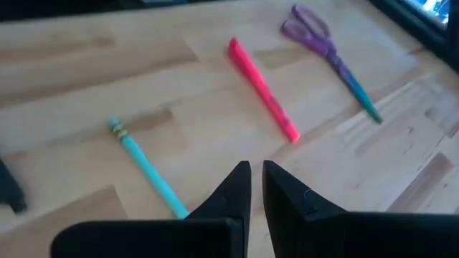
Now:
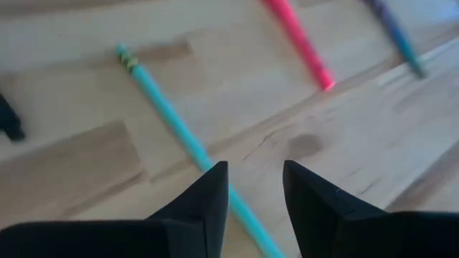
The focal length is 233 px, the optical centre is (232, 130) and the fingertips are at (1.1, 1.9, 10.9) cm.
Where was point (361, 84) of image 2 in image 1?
[325, 133]
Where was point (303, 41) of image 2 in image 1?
[271, 100]
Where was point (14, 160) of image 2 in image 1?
[16, 230]
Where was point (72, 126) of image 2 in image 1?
[69, 194]
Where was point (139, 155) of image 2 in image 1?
[127, 216]
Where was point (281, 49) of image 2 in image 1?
[252, 109]
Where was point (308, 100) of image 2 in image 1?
[276, 153]
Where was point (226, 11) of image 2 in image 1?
[204, 80]
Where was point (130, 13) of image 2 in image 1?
[121, 89]
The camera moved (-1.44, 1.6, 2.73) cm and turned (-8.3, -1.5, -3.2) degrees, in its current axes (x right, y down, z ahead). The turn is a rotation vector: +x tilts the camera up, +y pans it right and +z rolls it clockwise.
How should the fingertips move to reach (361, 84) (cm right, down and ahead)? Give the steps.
Match in image 1: (325, 133)
Lens distortion: small
Corrected for the turn = (325, 133) rotated by (8.3, 1.5, 3.2) degrees = (333, 104)
Shift in x = 333 - 361 = -28 px
Pixels from centre = 333 - 232 = 101 px
Depth = (focal length × move right - pixels from centre × move ahead) / shift = (233 × (-1.44) - 101 × 2.73) / (-28) = (-335.52 - 275.73) / (-28) = -611.25 / (-28) = 21.8 cm
Right of the camera ≈ 12.2 cm
Down from the camera ≈ -4.4 cm
From the fingertips = (right, down, depth) - fingertips = (12.2, -4.4, 21.8) - (1.1, 1.9, 10.9) = (11.1, -6.3, 10.9) cm
Is that point where the fingertips would close? no
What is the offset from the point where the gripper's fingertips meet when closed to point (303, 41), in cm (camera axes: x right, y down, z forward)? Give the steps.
Match in image 1: (271, 100)
Lens distortion: small
Corrected for the turn = (271, 100) rotated by (8.3, 1.5, 3.2) degrees = (281, 67)
Shift in y = 67 - 41 = 26 px
Pixels from centre = 67 - 130 = -63 px
Depth = (focal length × move down - pixels from centre × move ahead) / shift = (233 × 1.6 - (-63) × 2.73) / 26 = (372.8 - (-171.99)) / 26 = 544.79 / 26 = 21.0 cm
Right of the camera = (x - centre x) × depth / focal length = (303 - 232) × 21.0 / 233 = 6.4 cm
Down from the camera = (y - centre y) × depth / focal length = (41 - 130) × 21.0 / 233 = -8.0 cm
From the fingertips = (right, down, depth) - fingertips = (6.4, -8.0, 21.0) - (1.1, 1.9, 10.9) = (5.3, -9.9, 10.1) cm
Is that point where the fingertips would close? no
